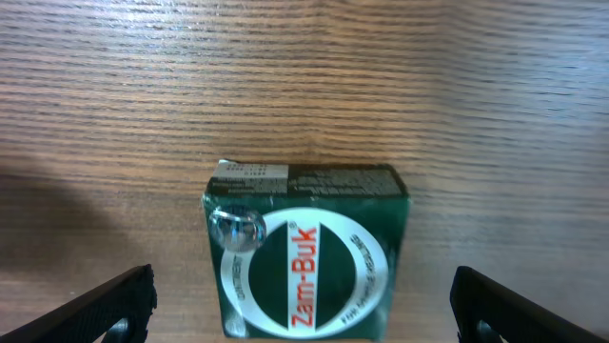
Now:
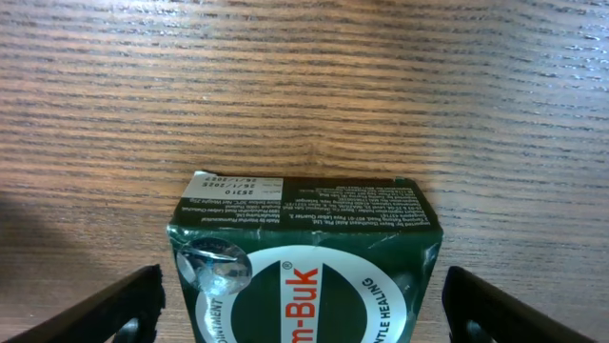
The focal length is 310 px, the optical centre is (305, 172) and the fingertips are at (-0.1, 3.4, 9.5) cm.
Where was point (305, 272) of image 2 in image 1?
[306, 231]
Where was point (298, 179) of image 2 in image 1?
[300, 165]
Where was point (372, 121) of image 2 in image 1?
[356, 118]
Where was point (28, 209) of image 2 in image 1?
[82, 194]
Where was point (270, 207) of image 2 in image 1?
[280, 182]
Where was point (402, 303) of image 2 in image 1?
[383, 257]
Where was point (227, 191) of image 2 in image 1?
[246, 173]
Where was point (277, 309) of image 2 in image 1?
[285, 264]
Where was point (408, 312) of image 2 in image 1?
[389, 267]
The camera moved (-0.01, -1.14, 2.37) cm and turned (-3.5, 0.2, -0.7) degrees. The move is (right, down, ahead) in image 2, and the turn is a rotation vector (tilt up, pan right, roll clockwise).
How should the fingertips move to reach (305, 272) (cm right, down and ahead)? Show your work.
In image 1: (306, 231)
Lens distortion: small
Corrected for the turn = (306, 231) rotated by (3.5, -0.2, 0.7) degrees = (304, 212)
Parallax in y = 212 - 272 = -60 px
Pixels from centre = 212 - 172 = 40 px
Depth = (focal length * move down - pixels from centre * move ahead) / parallax = (310 * (-1.14) - 40 * 2.37) / (-60) = (-353.4 - 94.8) / (-60) = -448.2 / (-60) = 7.5 cm
Right of the camera = (x - centre x) * depth / focal length = (305 - 305) * 7.5 / 310 = 0.0 cm
Down from the camera = (y - centre y) * depth / focal length = (272 - 172) * 7.5 / 310 = 2.4 cm
From the fingertips = (right, down, depth) - fingertips = (0.0, 2.4, 7.5) - (-0.1, 3.4, 9.5) = (0.1, -1.0, -2.0) cm
Between the fingers? maybe
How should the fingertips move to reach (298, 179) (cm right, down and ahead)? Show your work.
In image 1: (300, 165)
Lens distortion: small
Corrected for the turn = (300, 165) rotated by (3.5, -0.2, 0.7) degrees = (299, 146)
Parallax in y = 146 - 179 = -33 px
Pixels from centre = 146 - 172 = -26 px
Depth = (focal length * move down - pixels from centre * move ahead) / parallax = (310 * (-1.14) - (-26) * 2.37) / (-33) = (-353.4 - (-61.62)) / (-33) = -291.78 / (-33) = 8.8 cm
Right of the camera = (x - centre x) * depth / focal length = (298 - 305) * 8.8 / 310 = -0.2 cm
Down from the camera = (y - centre y) * depth / focal length = (179 - 172) * 8.8 / 310 = 0.2 cm
From the fingertips = (right, down, depth) - fingertips = (-0.2, 0.2, 8.8) - (-0.1, 3.4, 9.5) = (-0.1, -3.2, -0.7) cm
Between the fingers? no
